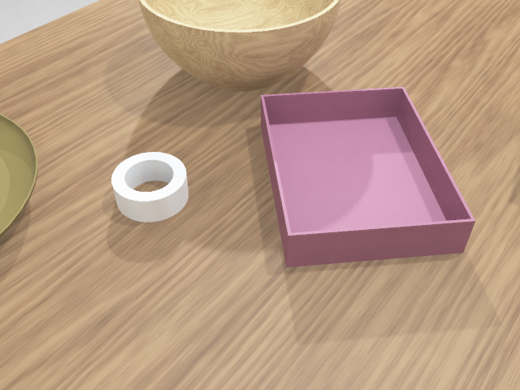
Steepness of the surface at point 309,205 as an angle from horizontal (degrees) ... 0°
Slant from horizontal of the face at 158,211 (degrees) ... 90°
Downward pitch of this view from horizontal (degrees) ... 44°
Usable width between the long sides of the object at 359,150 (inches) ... 4 inches
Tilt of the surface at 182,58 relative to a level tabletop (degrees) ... 65°
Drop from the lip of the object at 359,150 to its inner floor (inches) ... 1 inch
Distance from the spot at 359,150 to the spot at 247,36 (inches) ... 5 inches
